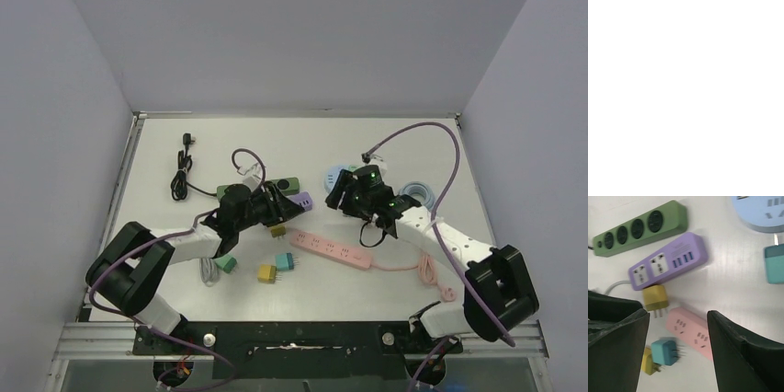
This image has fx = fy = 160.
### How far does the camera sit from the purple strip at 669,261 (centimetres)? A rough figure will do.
The depth is 26 centimeters.

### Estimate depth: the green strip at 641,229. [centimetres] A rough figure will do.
Its depth is about 29 centimeters.

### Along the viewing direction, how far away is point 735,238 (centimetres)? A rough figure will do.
Close to 24 centimeters.

